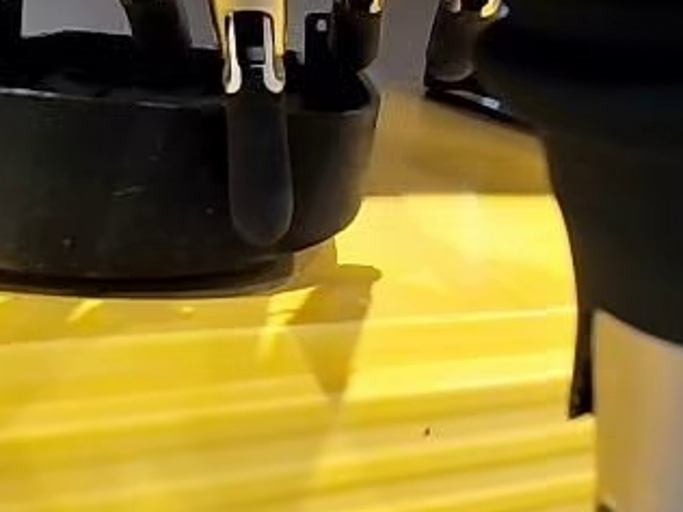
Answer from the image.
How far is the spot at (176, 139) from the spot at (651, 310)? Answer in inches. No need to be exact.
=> about 4 inches
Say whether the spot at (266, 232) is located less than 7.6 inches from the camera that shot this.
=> yep
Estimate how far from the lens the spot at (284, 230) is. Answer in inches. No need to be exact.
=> about 6 inches
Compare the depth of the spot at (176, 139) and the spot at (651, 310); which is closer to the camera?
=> the spot at (651, 310)
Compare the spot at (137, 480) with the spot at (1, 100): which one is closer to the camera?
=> the spot at (137, 480)
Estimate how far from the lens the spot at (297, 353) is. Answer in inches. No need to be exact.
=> about 4 inches
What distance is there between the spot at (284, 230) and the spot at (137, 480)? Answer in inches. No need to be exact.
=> about 3 inches
